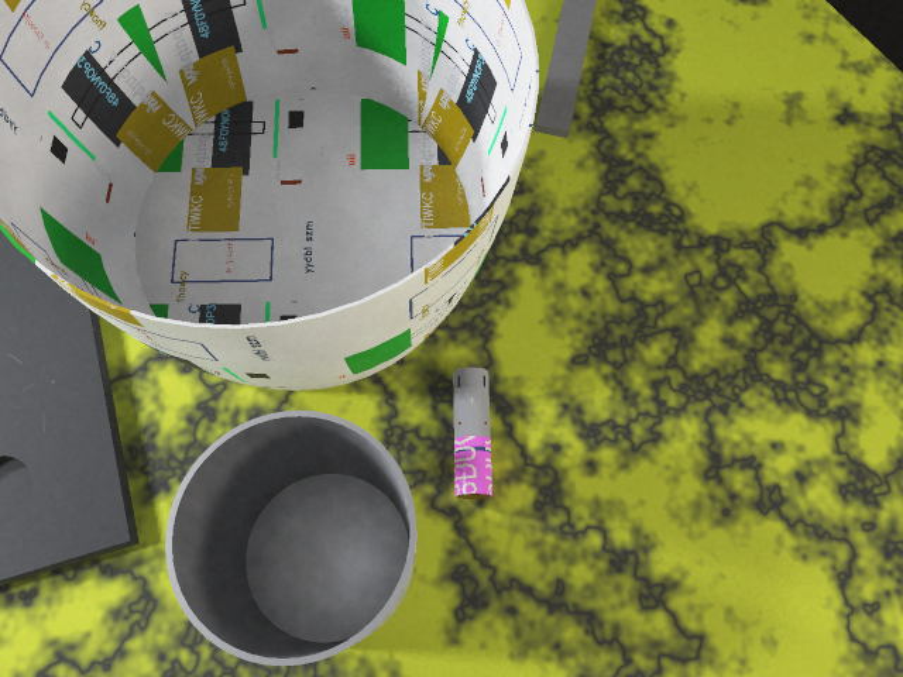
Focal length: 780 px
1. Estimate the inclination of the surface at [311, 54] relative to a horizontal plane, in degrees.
Approximately 78 deg.
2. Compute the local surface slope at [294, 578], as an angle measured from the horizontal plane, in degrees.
Approximately 0 deg.
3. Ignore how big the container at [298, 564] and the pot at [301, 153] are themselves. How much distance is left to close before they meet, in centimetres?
Approximately 1.8 centimeters.
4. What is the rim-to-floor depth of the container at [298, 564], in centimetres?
Approximately 8.6 centimeters.
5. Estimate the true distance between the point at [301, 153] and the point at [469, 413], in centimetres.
Approximately 14.4 centimeters.
